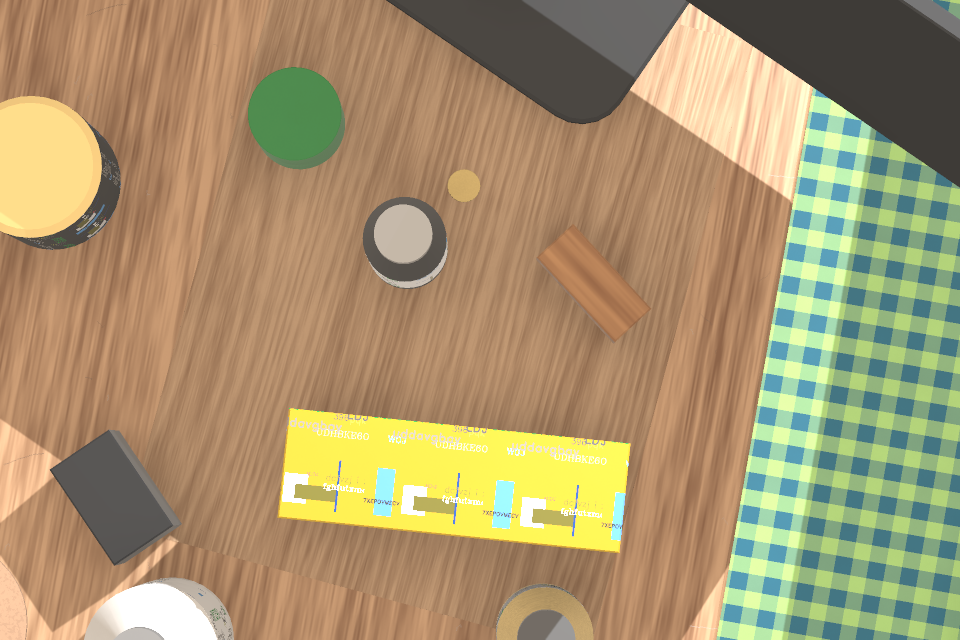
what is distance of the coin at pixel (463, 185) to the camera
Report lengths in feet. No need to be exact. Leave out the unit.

6

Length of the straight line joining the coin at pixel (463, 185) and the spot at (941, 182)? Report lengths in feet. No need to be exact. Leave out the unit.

3

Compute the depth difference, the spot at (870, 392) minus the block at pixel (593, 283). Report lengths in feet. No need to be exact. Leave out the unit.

3

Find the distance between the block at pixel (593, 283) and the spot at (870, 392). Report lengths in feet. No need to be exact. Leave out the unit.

3

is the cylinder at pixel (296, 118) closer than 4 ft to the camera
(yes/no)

no

